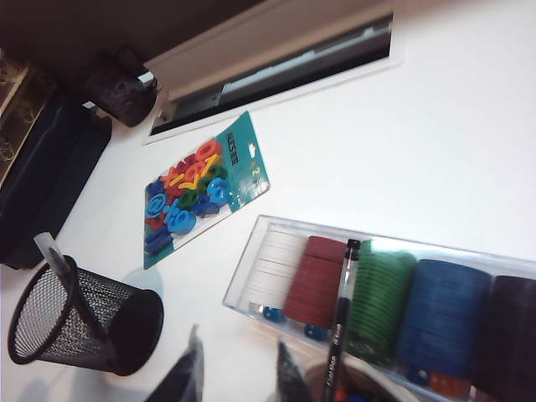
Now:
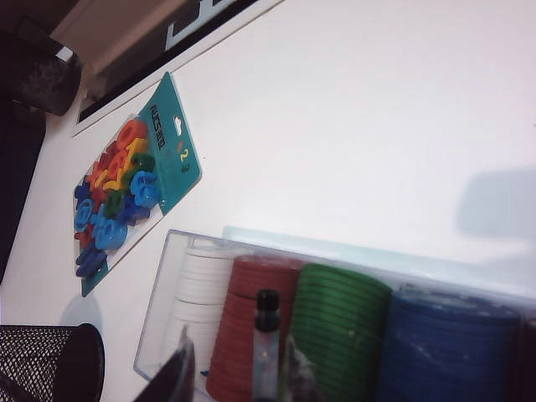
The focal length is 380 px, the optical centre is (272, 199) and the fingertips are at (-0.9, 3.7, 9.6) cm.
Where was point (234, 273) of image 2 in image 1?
[310, 243]
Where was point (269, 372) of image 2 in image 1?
[350, 285]
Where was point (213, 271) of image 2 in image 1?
[290, 244]
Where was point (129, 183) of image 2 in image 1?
[206, 186]
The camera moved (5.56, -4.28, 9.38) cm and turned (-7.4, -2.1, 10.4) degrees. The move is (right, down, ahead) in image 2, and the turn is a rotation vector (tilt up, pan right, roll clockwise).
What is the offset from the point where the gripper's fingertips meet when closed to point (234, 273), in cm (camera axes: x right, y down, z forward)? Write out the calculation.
In image 1: (310, 243)
Lens distortion: small
Corrected for the turn = (310, 243) rotated by (7.4, 2.1, -10.4) degrees = (327, 185)
Disparity in x = 327 − 234 = 93 px
Pixels from centre = 327 − 272 = 55 px
Depth = (focal length × move right − pixels from centre × move ahead) / disparity = (380 × 5.56 − 55 × 9.38) / 93 = (2112.8 − 515.9) / 93 = 1596.9 / 93 = 17.2 cm
Right of the camera = (x − centre x) × depth / focal length = (234 − 272) × 17.2 / 380 = -1.7 cm
Down from the camera = (y − centre y) × depth / focal length = (273 − 199) × 17.2 / 380 = 3.3 cm
From the fingertips = (right, down, depth) − fingertips = (-1.7, 3.3, 17.2) − (-0.9, 3.7, 9.6) = (-0.8, -0.4, 7.6) cm
Would the fingertips close on that exact spot? no
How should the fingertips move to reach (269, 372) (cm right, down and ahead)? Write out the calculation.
In image 1: (350, 285)
Lens distortion: small
Corrected for the turn = (350, 285) rotated by (7.4, 2.1, -10.4) degrees = (373, 219)
Disparity in y = 219 − 372 = -153 px
Pixels from centre = 219 − 199 = 20 px
Depth = (focal length × move down − pixels from centre × move ahead) / disparity = (380 × (-4.28) − 20 × 9.38) / (-153) = (-1626.4 − 187.6) / (-153) = -1814 / (-153) = 11.9 cm
Right of the camera = (x − centre x) × depth / focal length = (269 − 272) × 11.9 / 380 = -0.1 cm
Down from the camera = (y − centre y) × depth / focal length = (372 − 199) × 11.9 / 380 = 5.4 cm
From the fingertips = (right, down, depth) − fingertips = (-0.1, 5.4, 11.9) − (-0.9, 3.7, 9.6) = (0.8, 1.7, 2.3) cm
Would the fingertips close on that exact spot? no
